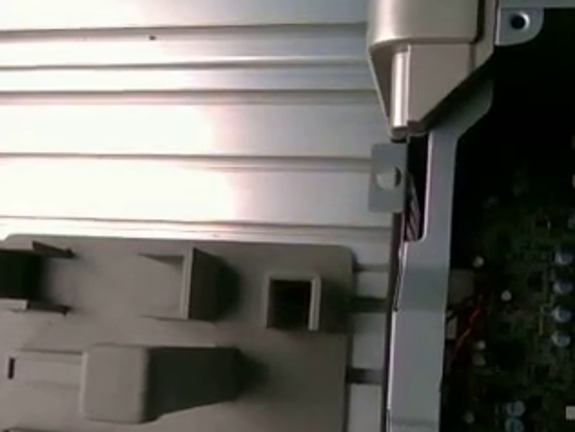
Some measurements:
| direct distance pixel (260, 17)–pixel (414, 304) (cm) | 26.0 |
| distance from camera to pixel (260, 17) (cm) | 43.7 |
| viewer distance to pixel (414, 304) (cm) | 22.7 |
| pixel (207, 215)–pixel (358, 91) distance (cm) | 11.1 |
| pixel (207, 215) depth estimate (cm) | 42.3 |
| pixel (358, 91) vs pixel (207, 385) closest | pixel (207, 385) |
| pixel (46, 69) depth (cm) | 46.8 |
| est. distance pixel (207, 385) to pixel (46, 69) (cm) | 23.9 |
